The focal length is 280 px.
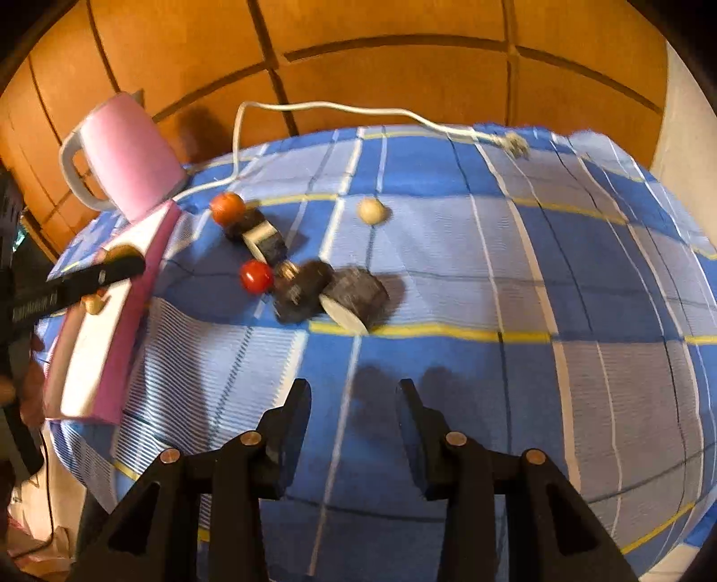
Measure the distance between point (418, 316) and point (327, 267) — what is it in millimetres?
66

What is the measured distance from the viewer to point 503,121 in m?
0.329

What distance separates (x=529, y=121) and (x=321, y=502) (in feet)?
1.850

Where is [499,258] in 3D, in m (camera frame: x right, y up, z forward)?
(0.114, 0.043, 0.191)

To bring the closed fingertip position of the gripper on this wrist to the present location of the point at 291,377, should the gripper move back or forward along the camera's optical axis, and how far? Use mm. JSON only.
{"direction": "forward", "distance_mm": 36}

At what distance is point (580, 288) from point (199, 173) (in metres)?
0.569

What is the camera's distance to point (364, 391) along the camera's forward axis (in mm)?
153

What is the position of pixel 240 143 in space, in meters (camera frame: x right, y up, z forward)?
(-0.222, 0.335, 0.436)

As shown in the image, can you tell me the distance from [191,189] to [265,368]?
0.358m

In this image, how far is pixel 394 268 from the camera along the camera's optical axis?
20.3cm

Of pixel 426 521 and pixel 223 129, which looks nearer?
pixel 426 521

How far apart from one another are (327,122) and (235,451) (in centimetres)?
49.6

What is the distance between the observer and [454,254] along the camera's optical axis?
0.660 feet

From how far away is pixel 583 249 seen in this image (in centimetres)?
18.1

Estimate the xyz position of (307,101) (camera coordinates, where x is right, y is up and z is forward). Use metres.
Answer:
(-0.079, 0.363, 0.365)

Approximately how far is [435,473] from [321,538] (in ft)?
0.283

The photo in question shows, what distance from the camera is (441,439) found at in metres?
0.080

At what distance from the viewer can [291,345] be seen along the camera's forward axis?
178 millimetres

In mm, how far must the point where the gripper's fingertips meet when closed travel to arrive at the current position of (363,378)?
29

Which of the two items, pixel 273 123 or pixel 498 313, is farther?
pixel 273 123

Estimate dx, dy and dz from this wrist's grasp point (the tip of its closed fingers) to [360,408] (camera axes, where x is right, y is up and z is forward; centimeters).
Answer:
(0.3, -1.6, 1.8)

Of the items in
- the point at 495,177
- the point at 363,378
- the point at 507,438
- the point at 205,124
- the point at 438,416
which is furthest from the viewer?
the point at 205,124

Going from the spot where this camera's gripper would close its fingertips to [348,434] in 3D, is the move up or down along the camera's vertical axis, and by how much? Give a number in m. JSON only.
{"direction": "down", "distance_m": 0.029}

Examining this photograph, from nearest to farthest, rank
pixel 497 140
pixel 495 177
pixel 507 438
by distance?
pixel 507 438
pixel 495 177
pixel 497 140

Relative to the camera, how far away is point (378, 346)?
0.168m

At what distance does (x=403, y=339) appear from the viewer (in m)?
0.168

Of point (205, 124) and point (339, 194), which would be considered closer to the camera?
point (339, 194)
